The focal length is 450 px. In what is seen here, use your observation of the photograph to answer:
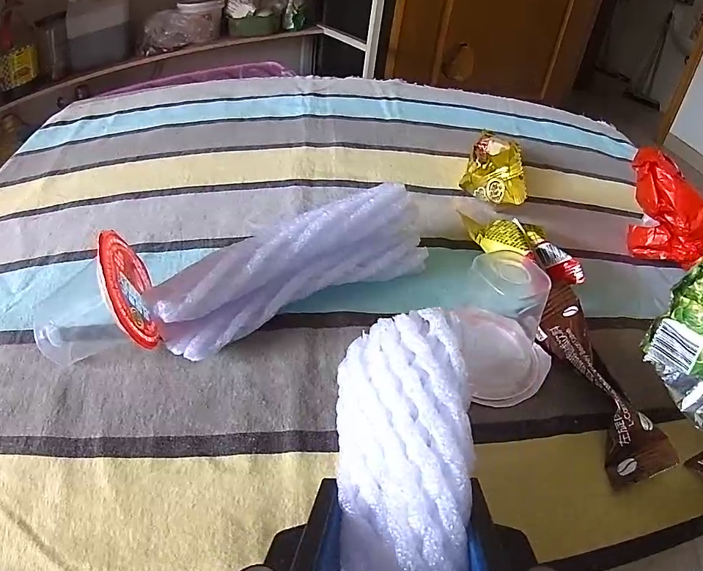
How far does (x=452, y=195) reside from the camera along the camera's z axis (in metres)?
0.253

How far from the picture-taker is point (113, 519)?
0.111 m

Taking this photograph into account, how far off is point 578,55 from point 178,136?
5.224 ft

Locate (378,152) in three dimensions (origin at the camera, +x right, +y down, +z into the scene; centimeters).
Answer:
(1.6, -8.7, 28.4)

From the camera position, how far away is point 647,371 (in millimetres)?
167

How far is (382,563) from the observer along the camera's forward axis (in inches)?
3.40

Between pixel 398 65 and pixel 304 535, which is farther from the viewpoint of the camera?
pixel 398 65

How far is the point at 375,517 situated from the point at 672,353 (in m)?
0.121

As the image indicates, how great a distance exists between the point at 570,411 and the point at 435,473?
82mm

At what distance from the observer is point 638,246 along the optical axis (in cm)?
22.4

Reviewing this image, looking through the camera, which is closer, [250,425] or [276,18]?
[250,425]

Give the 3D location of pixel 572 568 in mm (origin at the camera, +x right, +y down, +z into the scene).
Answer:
(67, 85, 105)

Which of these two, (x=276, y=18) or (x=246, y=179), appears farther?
(x=276, y=18)

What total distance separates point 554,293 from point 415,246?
0.204ft

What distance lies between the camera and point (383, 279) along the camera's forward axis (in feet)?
0.603

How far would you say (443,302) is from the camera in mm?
187

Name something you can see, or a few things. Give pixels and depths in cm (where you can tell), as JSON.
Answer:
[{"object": "white foam net", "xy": [405, 448]}, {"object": "striped tablecloth", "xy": [42, 485], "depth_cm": 11.5}]

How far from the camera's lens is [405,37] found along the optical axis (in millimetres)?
1091
